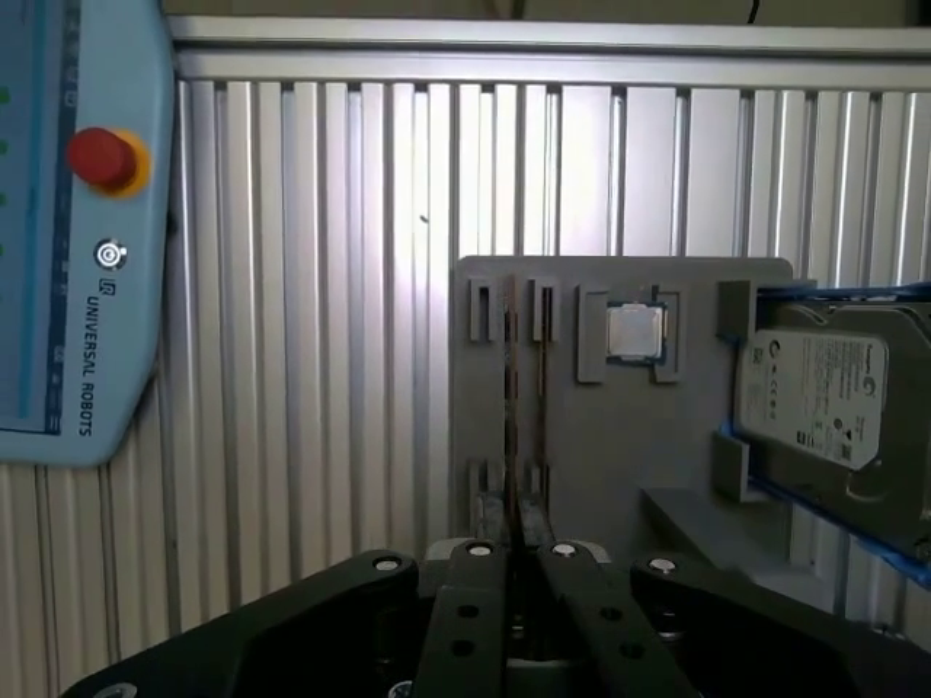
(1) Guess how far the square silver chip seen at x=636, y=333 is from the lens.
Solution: 34.0 centimetres.
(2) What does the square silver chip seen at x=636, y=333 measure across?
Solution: 3.2 centimetres.
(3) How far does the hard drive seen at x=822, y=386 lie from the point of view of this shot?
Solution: 26.7 centimetres.
